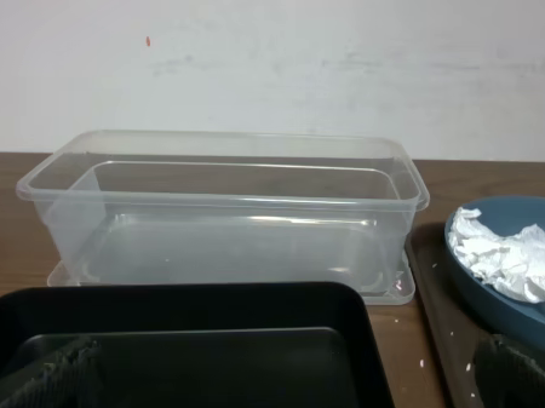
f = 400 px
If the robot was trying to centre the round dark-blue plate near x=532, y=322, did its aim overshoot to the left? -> Yes
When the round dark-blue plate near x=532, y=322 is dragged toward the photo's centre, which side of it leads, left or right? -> Left
